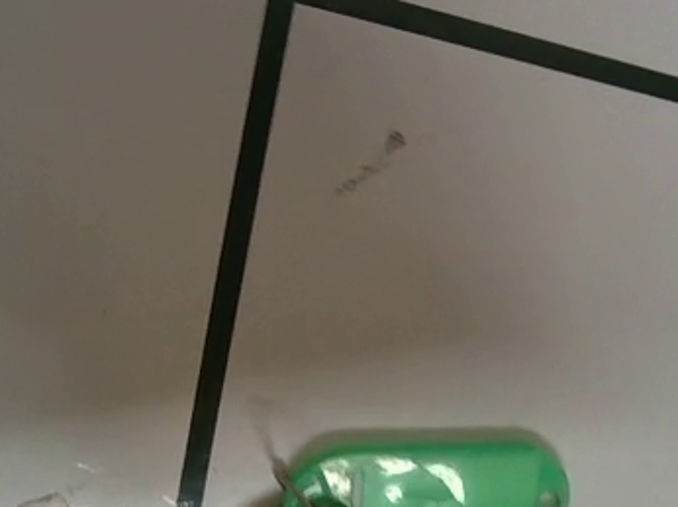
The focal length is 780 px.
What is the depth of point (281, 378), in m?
0.119
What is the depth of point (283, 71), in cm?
11.0
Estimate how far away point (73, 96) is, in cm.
10.5
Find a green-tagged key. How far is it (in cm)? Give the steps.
Pixel: (435, 496)
Endpoints: (308, 499), (567, 499)
Size in the image = 567 − 308 = 259 px
Physical size ≈ 4.4 cm
Distance = focal length × physical size / size in the image = 780 × 4.4 / 259 = 13.3 cm
